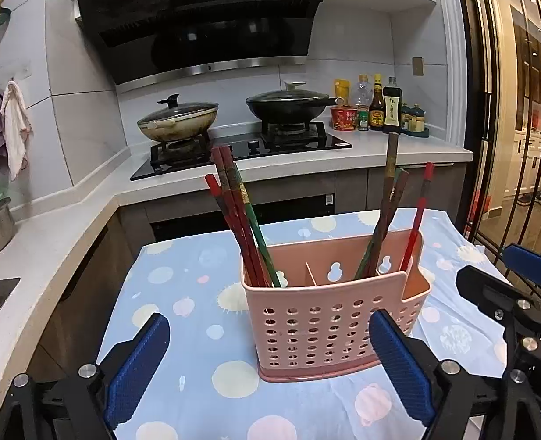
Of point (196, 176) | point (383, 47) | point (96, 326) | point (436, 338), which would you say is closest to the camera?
point (436, 338)

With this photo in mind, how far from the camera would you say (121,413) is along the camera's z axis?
0.188 feet

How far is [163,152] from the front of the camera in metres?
0.955

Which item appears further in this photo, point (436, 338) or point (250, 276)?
point (436, 338)

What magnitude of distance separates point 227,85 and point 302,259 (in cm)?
113.5

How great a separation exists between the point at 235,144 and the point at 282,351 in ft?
3.013

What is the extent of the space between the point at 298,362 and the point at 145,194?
0.655m

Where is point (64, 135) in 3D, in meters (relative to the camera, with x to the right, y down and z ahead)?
(-0.628, -0.271, 0.622)

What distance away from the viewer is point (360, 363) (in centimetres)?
26.3

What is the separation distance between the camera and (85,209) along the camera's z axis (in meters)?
0.633

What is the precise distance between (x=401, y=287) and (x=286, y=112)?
2.738ft

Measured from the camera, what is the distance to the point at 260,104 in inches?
36.35

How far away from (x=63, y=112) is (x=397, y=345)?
0.949m

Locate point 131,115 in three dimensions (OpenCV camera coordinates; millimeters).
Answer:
(-667, -518, 1116)

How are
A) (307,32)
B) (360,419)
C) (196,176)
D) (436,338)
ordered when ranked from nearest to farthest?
(360,419) < (436,338) < (196,176) < (307,32)

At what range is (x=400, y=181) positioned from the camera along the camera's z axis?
0.237 metres

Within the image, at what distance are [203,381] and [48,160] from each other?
79.5 cm

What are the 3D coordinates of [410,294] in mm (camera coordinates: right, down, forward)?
(157, 81, 265)

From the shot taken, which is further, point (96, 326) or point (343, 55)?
point (343, 55)

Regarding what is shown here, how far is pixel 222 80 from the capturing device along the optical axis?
3.720ft

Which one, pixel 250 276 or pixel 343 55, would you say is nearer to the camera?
pixel 250 276

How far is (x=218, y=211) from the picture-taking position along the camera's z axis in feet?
2.659

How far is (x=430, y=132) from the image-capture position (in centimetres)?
108.1
